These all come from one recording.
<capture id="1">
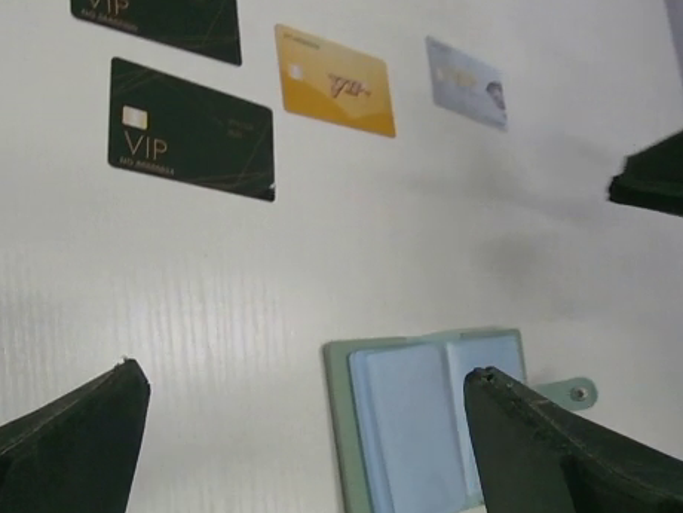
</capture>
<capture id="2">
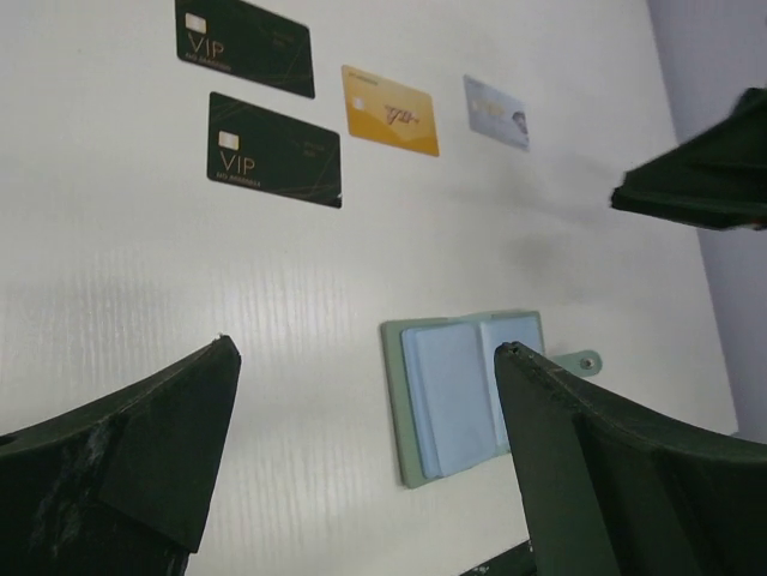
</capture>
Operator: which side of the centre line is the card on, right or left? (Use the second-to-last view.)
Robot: left
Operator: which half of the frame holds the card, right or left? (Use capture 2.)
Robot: left
